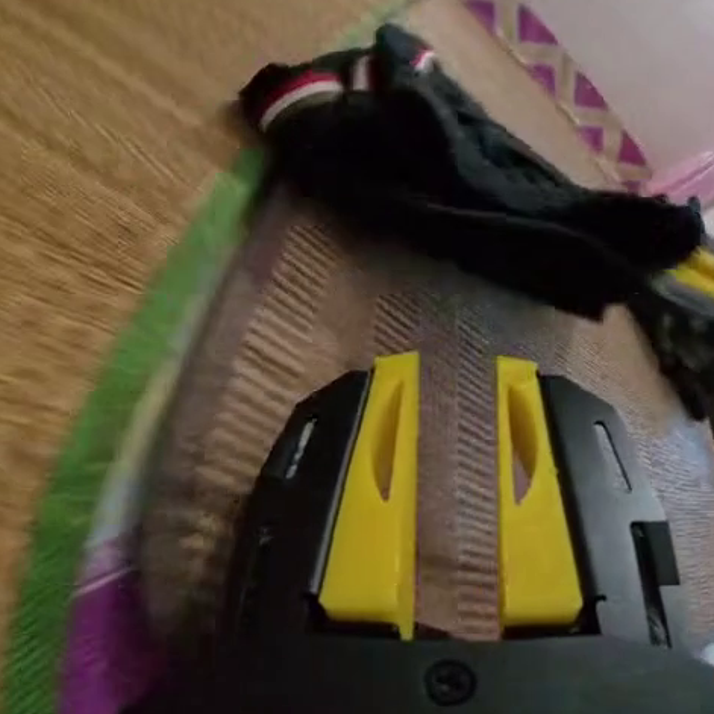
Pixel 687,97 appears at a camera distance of 1.50 m.
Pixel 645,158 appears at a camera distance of 1.84 m.
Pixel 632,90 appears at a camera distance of 1.60 m.
